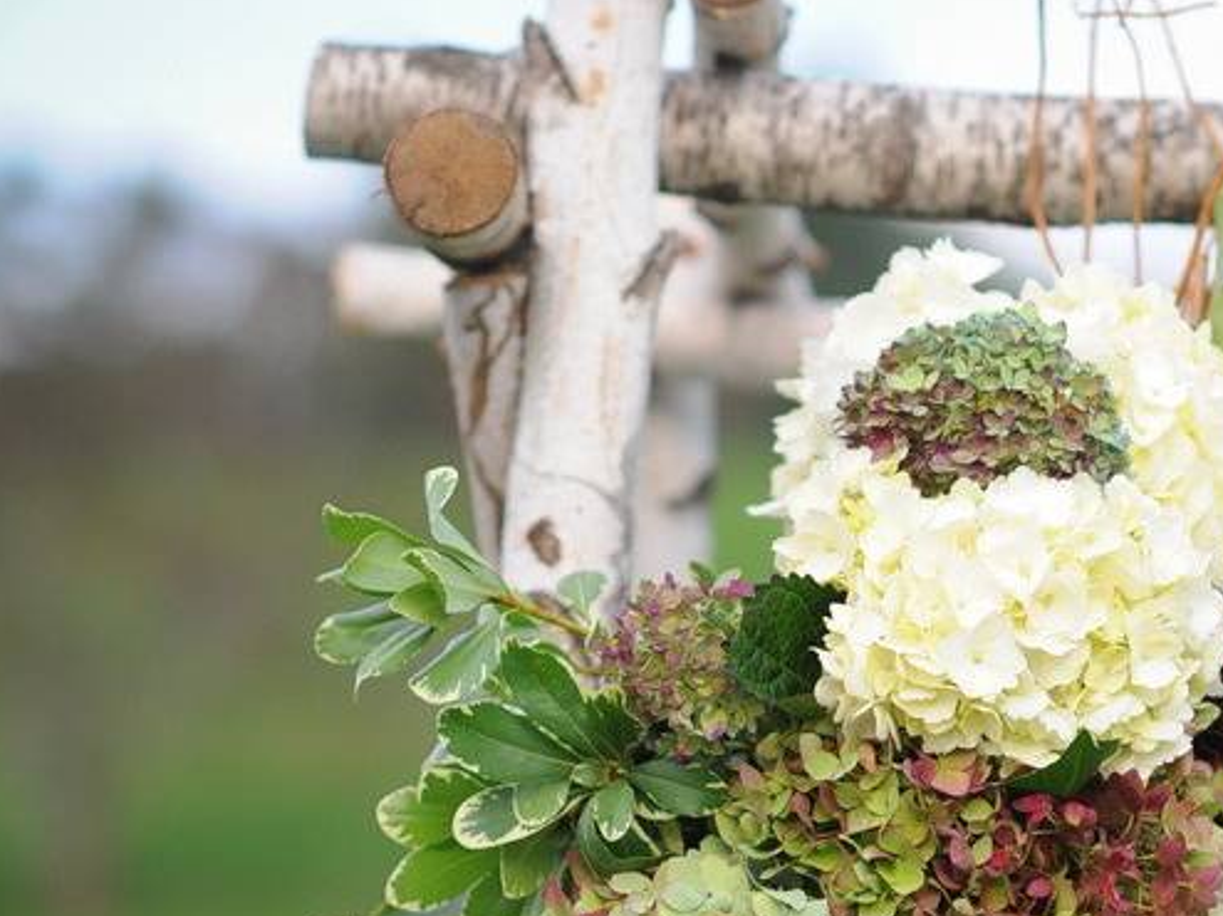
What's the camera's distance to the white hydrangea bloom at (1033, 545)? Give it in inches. 36 inches
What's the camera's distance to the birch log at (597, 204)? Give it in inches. 47 inches
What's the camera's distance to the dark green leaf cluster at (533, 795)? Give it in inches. 37 inches
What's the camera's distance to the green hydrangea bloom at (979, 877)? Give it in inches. 36 inches
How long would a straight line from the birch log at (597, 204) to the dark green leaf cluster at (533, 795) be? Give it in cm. 35 centimetres
